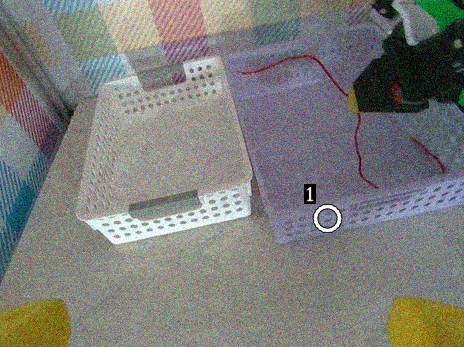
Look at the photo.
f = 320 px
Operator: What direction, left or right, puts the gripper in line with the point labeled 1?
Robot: right
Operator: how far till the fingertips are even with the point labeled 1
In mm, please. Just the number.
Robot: 234
